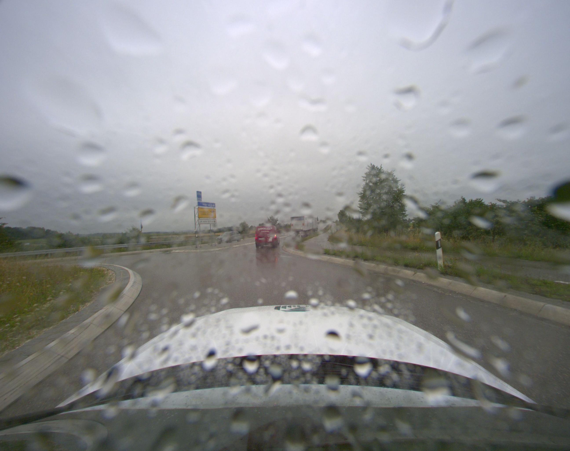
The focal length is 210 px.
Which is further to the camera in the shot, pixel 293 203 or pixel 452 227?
pixel 293 203

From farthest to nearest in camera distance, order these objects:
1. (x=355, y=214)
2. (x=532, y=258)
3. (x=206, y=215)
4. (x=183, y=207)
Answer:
(x=355, y=214), (x=206, y=215), (x=183, y=207), (x=532, y=258)

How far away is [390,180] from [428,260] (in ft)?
37.4

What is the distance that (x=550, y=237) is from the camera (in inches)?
384

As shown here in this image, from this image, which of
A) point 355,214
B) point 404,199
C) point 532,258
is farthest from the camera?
point 355,214

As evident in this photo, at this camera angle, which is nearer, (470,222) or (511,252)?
(511,252)

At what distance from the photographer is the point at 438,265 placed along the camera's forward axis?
5.72 m

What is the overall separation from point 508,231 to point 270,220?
54692mm

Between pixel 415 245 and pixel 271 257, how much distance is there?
10570 mm

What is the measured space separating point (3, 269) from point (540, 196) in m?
24.3

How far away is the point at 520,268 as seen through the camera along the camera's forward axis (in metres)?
4.94

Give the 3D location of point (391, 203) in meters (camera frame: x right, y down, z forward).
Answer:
(8.12, -1.65, 16.91)

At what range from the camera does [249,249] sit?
17342 mm

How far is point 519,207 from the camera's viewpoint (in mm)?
11222

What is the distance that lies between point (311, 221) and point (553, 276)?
39.7m

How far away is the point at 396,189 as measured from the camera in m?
17.1

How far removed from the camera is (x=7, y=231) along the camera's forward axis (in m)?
22.9

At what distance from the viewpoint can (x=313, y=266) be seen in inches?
316

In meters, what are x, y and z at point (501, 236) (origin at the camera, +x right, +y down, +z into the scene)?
(10.33, 0.58, 10.35)

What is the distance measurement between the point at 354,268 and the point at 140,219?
82.4ft

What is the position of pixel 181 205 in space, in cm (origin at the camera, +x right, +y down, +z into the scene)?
(-977, -168, 1946)

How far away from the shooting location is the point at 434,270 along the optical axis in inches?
237
